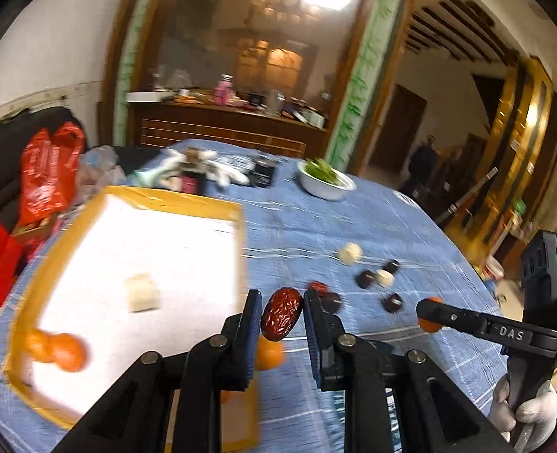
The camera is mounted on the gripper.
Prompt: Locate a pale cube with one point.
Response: x=142, y=293

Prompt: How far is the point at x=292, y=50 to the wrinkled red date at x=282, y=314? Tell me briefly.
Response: About 57.4 inches.

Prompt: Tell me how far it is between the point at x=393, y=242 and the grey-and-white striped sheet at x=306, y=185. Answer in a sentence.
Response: I don't see the grey-and-white striped sheet anywhere in the frame.

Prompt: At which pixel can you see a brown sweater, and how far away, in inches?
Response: I can't tell, because I don't see any brown sweater.

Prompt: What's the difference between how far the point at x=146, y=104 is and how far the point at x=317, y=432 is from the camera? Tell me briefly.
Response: 34.8 inches.

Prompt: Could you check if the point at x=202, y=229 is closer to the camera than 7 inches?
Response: no

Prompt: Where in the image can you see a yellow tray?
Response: x=240, y=225

